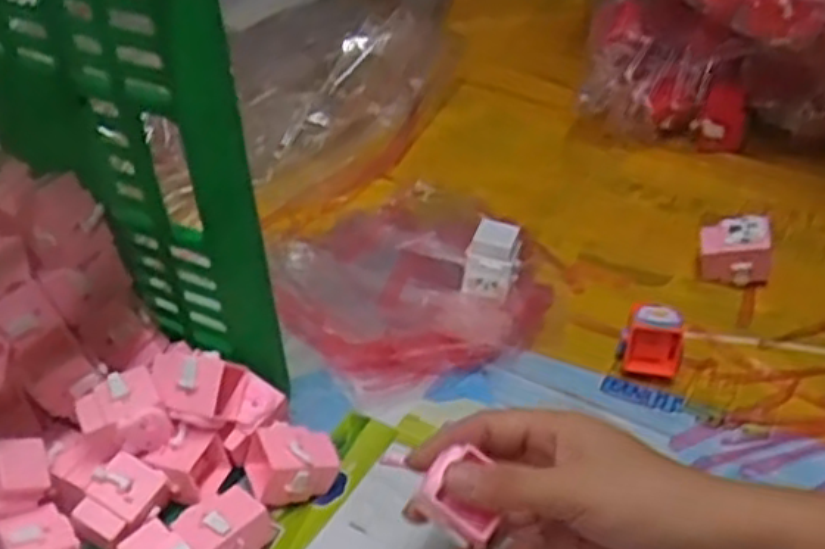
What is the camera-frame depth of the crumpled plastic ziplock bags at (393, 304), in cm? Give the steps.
Opposite edges: (282, 324), (525, 238)
True size across the line of sight ≈ 18.3 cm
Size in pixels = √((525 − 282)² + (324 − 238)²) = 258 px
Focal length ≈ 940 px
Distance from the camera = focal length × true size ÷ size in pixels = 940 × 18.3 ÷ 258 = 66.7 cm
